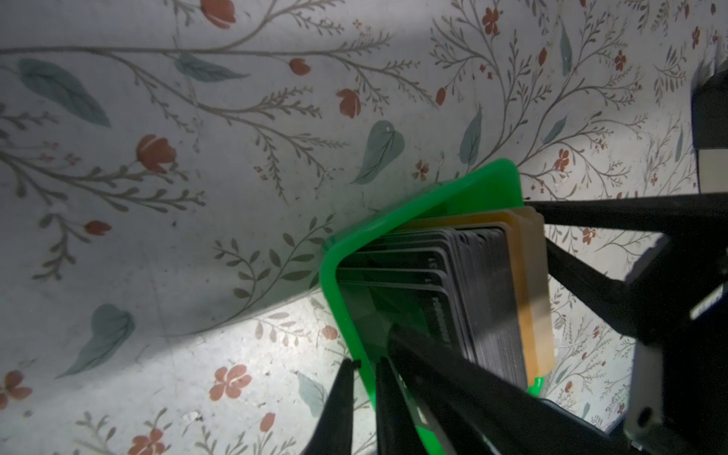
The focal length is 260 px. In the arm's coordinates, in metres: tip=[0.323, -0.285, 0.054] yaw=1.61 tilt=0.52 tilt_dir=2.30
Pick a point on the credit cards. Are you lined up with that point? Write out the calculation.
Credit cards: pixel (485, 295)
Spot straight below the gripper: (329, 323)
Offset right in the picture ~ 0.048 m
Offset up in the picture ~ 0.024 m
Picture right, in the arm's axes = (cos(yaw), sin(yaw)) = (cos(1.61), sin(1.61)) = (-0.039, 0.999)
Picture up, in the arm's axes = (-sin(yaw), cos(yaw)) = (-0.999, -0.039)
Move = offset right * picture right + offset up * picture up = 0.048 * (-0.039, 0.999) + 0.024 * (-0.999, -0.039) = (-0.026, 0.047) m
Goal = tip + move = (0.323, -0.285) + (-0.026, 0.047) = (0.297, -0.238) m
Length of the move = sqrt((-0.026)**2 + 0.047**2) = 0.054 m
Lined up (within 0.02 m)? 0.054 >= 0.02, so no
